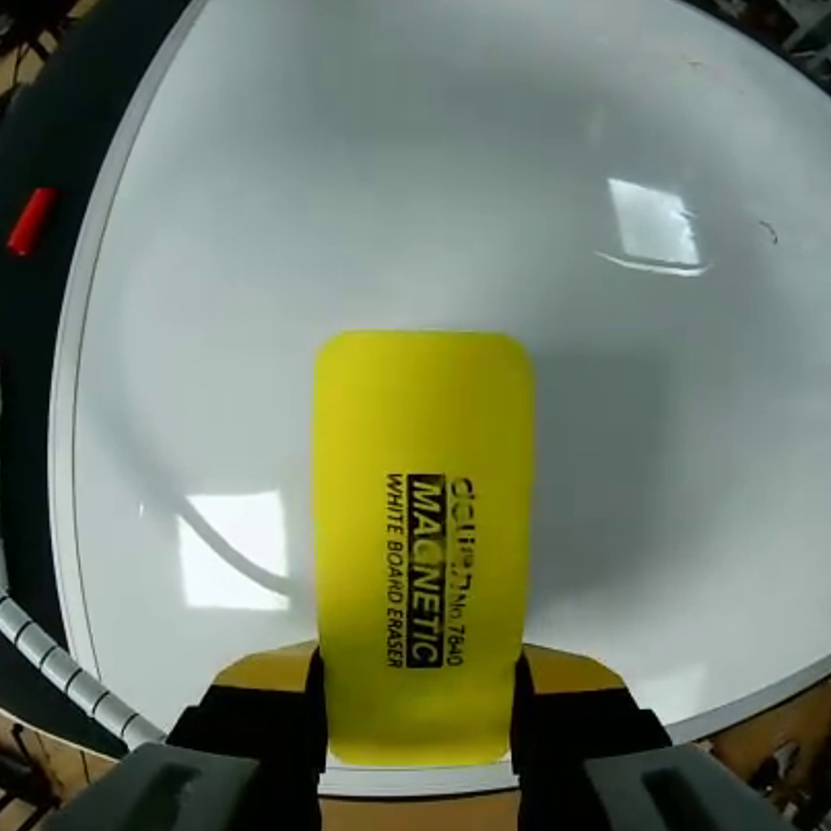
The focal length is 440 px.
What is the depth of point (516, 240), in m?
0.15
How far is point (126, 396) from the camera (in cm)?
14.5
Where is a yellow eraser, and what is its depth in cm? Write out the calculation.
Position in the image: (423, 411)
Endpoints: (316, 548), (526, 548)
Size in pixels = 526 - 316 = 210 px
True size: about 4.3 cm
Depth = focal length * true size / size in pixels = 440 * 4.3 / 210 = 9.0 cm
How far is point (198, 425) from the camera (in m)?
0.15
